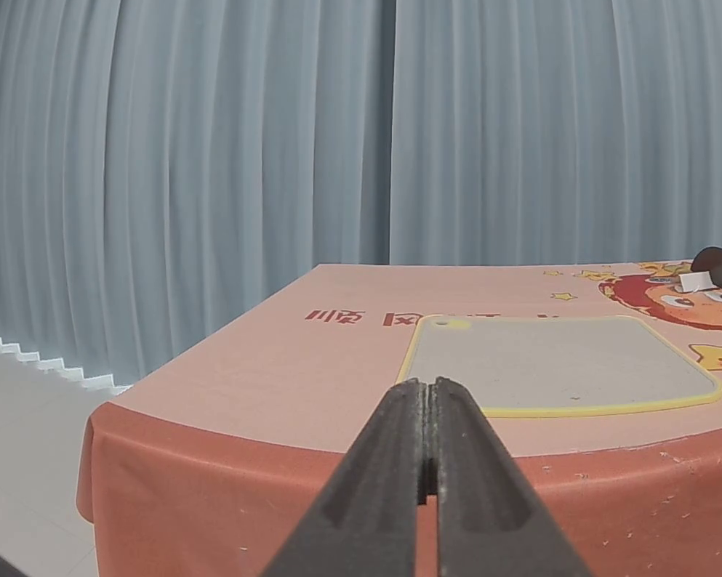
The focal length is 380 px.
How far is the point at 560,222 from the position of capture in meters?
1.116

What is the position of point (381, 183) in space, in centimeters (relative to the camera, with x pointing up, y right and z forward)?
(33.8, 6.3, 118.7)

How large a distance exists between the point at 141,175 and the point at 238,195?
17.93 inches

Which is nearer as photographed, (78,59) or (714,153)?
(714,153)

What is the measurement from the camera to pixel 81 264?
1552 millimetres

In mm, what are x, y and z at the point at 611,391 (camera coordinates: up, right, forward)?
(-87, 183, 251)

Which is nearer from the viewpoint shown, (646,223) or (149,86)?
(646,223)

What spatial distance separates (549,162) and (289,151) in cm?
88.6

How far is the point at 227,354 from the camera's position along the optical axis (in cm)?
36.2

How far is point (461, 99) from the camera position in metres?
1.076

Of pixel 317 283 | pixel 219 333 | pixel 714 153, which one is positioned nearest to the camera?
pixel 219 333

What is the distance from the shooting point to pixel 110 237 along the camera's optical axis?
4.858 ft

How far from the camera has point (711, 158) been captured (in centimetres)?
94.3

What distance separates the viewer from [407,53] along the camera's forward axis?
105.5cm

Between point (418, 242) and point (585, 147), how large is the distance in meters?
0.652

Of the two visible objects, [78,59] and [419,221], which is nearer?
[419,221]

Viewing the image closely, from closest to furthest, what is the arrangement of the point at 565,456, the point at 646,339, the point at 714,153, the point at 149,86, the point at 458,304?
the point at 565,456 → the point at 646,339 → the point at 458,304 → the point at 714,153 → the point at 149,86

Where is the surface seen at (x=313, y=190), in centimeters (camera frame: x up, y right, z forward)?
(32.4, -16.4, 123.4)

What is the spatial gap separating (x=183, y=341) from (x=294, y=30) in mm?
1272

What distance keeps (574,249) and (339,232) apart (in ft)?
2.616

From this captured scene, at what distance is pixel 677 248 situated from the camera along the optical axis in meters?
1.042

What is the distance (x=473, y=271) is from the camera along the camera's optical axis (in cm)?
68.8

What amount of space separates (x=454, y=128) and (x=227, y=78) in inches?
33.85
